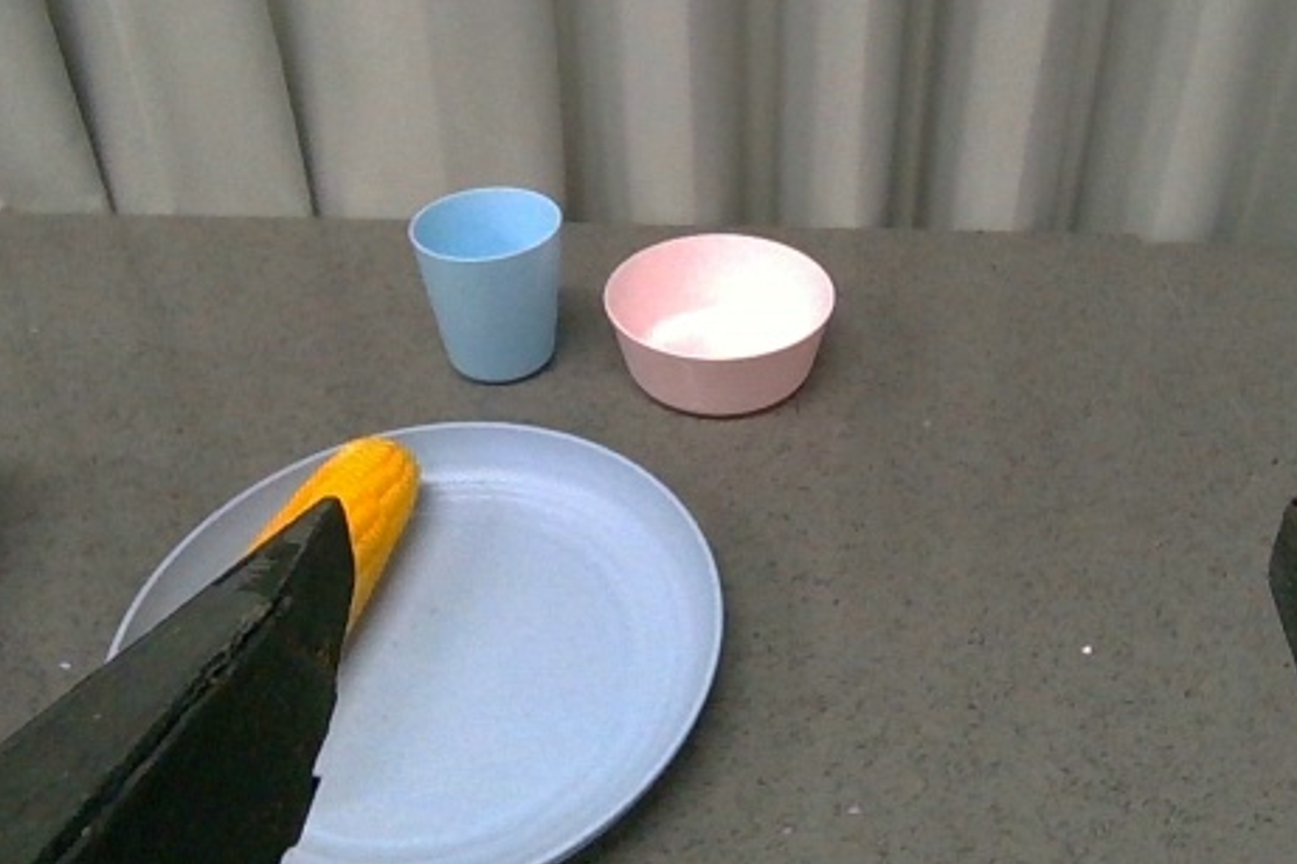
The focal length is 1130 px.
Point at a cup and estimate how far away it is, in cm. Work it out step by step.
Pixel: (493, 232)
Endpoints: (485, 189), (485, 381)
Span in the image = 381 - 189 = 192 px
Actual span ≈ 10.4 cm
Depth = focal length * actual span / span in the image = 1130 * 10.4 / 192 = 61.2 cm
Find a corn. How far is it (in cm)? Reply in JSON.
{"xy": [369, 474], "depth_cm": 46.9}
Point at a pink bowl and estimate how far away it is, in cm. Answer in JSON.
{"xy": [718, 316], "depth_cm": 63.6}
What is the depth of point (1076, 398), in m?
0.57
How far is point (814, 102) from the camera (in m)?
0.71
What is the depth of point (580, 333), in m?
0.63
